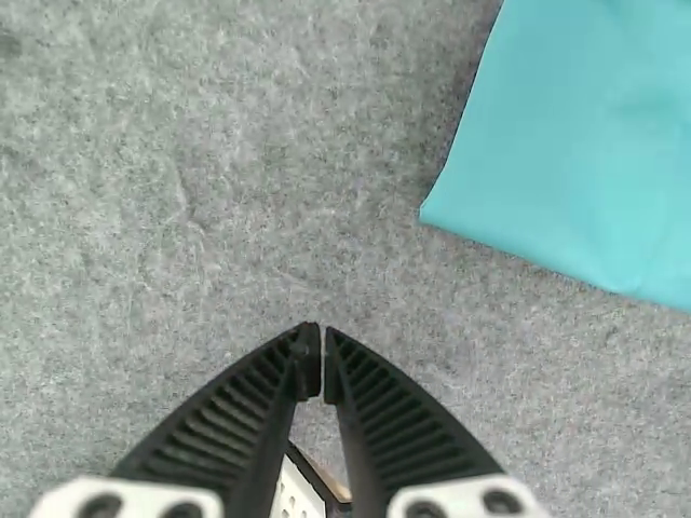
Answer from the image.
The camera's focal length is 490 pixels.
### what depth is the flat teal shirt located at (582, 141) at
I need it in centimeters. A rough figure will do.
21 cm

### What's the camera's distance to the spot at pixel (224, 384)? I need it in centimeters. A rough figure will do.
10 cm

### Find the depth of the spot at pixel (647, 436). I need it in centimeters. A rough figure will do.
28 cm

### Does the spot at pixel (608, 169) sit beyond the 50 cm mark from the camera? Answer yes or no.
no

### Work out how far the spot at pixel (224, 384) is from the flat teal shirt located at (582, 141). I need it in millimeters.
179 mm

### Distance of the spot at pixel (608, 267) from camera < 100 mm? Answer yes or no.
no

